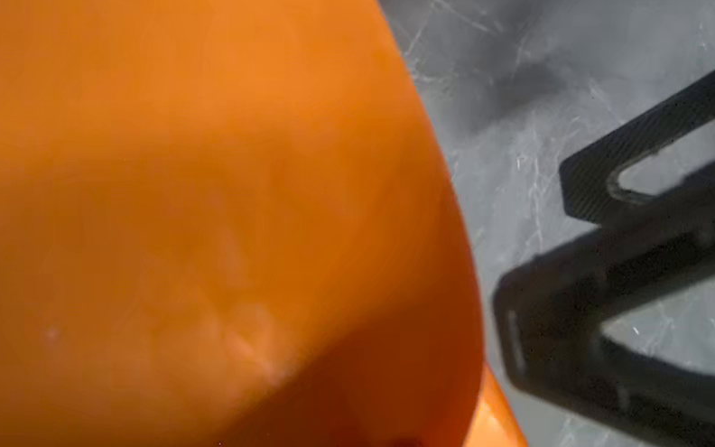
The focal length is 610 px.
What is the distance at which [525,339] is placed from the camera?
86mm

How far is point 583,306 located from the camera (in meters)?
0.080

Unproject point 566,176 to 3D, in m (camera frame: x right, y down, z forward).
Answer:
(0.058, -0.012, 0.162)

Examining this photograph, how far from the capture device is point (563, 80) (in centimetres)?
20.6

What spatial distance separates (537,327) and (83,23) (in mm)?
69

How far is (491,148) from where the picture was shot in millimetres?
192

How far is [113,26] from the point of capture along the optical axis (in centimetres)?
7.5

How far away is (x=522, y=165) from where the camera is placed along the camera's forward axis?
0.198m

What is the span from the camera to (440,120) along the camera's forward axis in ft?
0.599

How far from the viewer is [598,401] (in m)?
0.084

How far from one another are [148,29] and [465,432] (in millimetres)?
70

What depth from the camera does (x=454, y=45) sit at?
18.4cm

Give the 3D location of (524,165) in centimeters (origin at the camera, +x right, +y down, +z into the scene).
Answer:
(5.7, -1.9, 19.9)

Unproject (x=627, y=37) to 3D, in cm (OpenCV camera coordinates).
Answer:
(10.6, -6.8, 22.1)
